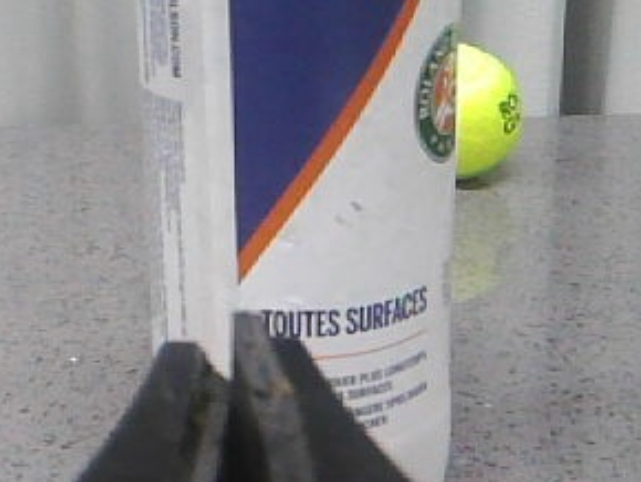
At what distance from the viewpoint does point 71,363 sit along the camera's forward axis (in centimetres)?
36.9

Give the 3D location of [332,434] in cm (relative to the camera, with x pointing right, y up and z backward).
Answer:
(0.1, -1.6, -9.3)

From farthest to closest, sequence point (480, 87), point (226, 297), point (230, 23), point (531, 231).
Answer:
point (480, 87)
point (531, 231)
point (226, 297)
point (230, 23)

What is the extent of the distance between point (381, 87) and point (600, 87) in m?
0.49

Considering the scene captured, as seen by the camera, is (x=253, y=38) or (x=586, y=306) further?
(x=586, y=306)

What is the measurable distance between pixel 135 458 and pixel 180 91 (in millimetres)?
149

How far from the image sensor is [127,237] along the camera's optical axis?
0.48 metres

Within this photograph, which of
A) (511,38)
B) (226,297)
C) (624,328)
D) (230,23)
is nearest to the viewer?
(230,23)

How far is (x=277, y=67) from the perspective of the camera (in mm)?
217

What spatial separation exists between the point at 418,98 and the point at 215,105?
4.3cm

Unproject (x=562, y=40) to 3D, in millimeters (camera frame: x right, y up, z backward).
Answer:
(148, 123, -675)

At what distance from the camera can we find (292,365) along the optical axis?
0.11 metres

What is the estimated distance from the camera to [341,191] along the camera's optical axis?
0.753 ft

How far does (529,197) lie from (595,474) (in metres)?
0.24

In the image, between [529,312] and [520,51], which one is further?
[520,51]

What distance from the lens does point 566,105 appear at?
2.278 ft

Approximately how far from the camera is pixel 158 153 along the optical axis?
9.46 inches

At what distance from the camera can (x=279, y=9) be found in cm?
21.3

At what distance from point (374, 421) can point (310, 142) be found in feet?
0.23

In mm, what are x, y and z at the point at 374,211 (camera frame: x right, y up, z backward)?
(12, 6, -234)

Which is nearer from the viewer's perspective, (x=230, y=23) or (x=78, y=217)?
(x=230, y=23)

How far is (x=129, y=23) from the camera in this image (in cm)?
65.3

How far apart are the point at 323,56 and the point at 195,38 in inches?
1.06
